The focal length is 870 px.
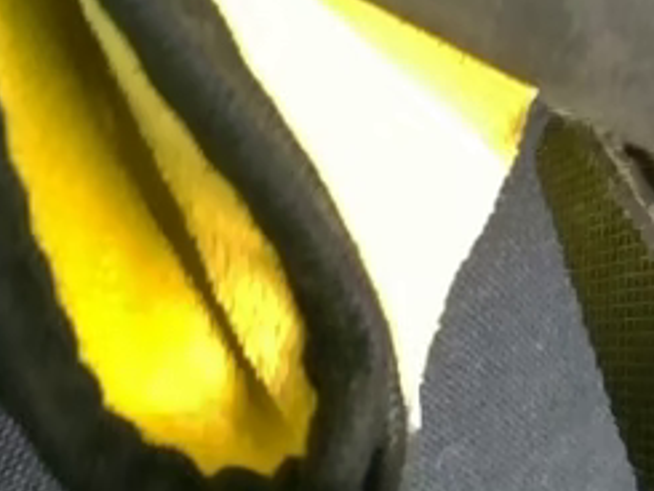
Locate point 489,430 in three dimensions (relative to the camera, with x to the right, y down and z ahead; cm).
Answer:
(3.5, 4.2, 21.5)

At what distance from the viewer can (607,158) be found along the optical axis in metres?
0.12

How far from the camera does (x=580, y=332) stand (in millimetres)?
238

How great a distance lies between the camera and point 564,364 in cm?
23.5

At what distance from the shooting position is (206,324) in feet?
0.34

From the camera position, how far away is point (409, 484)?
197mm

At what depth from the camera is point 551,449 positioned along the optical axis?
0.774 ft

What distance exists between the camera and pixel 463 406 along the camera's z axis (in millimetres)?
206

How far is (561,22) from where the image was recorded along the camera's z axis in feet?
0.29

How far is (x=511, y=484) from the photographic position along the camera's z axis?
0.738ft

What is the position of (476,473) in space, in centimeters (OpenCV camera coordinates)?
(3.2, 5.2, 21.4)
